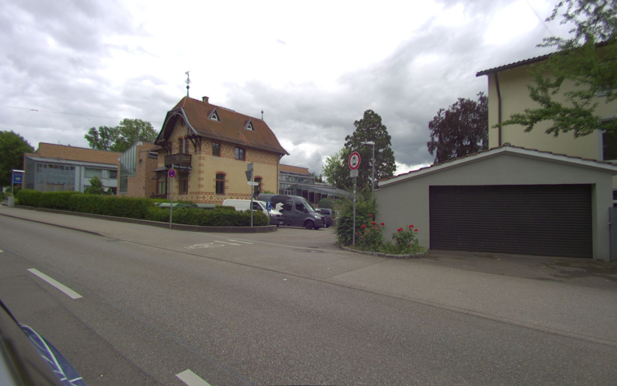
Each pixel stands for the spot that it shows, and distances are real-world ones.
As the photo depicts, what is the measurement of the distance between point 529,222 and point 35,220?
65.5ft

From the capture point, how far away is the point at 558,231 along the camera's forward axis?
920 cm

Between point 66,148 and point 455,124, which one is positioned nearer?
point 455,124

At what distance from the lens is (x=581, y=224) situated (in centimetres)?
904

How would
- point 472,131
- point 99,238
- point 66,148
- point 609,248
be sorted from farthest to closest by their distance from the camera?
1. point 66,148
2. point 472,131
3. point 99,238
4. point 609,248

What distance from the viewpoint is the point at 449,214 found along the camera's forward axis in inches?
404

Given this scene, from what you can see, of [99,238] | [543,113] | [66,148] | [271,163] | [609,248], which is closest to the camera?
[609,248]

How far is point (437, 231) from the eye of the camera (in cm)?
1037

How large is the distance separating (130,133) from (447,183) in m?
82.8

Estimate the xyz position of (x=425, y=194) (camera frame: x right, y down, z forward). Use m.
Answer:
(3.90, 0.09, 10.29)

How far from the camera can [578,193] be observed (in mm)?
9061

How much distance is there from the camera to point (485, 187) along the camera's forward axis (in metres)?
9.88

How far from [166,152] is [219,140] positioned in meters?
5.12

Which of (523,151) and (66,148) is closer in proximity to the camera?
(523,151)

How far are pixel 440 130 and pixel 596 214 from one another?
4271 centimetres

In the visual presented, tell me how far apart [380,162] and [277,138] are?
102 feet

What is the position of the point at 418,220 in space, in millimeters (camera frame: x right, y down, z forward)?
(3691, 897, 10333)

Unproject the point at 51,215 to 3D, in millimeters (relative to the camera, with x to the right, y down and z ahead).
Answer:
(-13842, 1250, 17631)

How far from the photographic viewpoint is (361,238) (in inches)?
403

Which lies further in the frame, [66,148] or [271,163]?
[66,148]

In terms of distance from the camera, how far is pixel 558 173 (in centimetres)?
903

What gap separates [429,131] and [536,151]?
155 ft

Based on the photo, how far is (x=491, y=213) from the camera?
987cm
